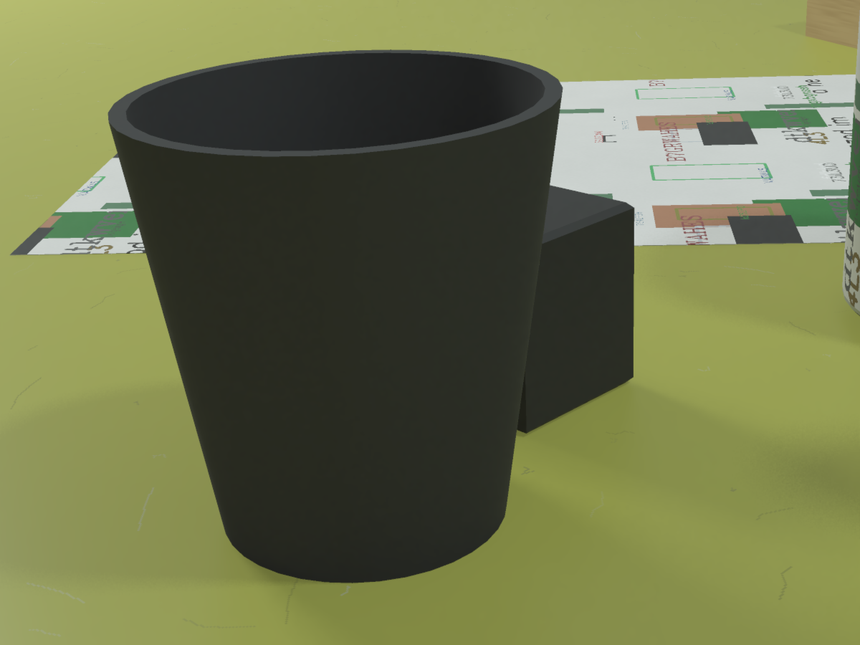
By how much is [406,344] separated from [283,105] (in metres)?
0.072

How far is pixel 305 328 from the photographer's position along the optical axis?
0.754 feet

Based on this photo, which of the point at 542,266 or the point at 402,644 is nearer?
the point at 402,644

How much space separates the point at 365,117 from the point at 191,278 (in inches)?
2.61

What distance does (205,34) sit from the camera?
748 millimetres

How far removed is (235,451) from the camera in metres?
0.250

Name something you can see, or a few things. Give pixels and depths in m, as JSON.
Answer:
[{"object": "cup", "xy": [348, 292], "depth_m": 0.226}]

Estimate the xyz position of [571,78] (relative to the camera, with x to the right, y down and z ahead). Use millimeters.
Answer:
(60, -103, 616)

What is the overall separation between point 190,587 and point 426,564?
0.041m

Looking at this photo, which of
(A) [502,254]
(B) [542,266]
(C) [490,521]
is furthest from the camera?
(B) [542,266]

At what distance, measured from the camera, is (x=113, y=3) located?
0.855 meters

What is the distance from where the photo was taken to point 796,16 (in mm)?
722

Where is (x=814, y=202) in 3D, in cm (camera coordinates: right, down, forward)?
(11.6, -3.6, 44.3)

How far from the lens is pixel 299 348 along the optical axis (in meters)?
0.232

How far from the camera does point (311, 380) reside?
0.770 feet

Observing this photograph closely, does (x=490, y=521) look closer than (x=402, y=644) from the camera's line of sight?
No

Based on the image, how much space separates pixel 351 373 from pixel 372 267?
0.063 feet

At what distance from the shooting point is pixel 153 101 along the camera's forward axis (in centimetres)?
26.1
